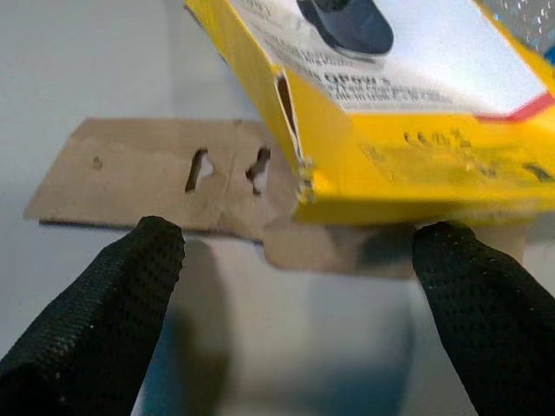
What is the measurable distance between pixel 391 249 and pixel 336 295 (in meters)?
0.02

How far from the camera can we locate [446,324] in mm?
80

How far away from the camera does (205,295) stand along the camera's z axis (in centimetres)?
10.4

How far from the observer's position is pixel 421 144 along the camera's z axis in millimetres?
106

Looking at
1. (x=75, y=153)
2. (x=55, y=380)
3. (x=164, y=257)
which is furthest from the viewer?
(x=75, y=153)

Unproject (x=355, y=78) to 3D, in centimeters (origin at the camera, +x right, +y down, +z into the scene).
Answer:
(2.9, -4.6, 12.8)

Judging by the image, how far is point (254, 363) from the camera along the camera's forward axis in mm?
93

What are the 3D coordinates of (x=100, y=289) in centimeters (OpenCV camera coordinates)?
(-3.2, 1.6, 6.4)

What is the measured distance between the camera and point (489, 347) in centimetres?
7.0

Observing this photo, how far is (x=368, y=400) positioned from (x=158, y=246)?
0.213 feet

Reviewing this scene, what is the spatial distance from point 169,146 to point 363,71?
3.10 inches

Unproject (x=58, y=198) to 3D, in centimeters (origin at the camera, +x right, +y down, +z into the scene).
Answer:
(-7.4, -0.2, 11.8)

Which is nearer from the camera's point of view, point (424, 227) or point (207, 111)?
point (424, 227)

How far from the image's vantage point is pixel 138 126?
138 millimetres

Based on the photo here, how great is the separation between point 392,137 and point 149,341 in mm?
85

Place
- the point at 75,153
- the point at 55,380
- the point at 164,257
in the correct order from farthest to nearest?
1. the point at 75,153
2. the point at 164,257
3. the point at 55,380

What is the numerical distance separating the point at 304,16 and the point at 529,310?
14.2 cm

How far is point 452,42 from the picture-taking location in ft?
0.47

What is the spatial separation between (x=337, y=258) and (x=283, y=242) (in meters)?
0.02

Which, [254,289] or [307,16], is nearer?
[254,289]

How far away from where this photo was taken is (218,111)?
0.475 ft

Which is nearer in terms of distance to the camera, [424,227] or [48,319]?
[48,319]

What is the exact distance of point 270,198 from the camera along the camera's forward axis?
0.12 meters
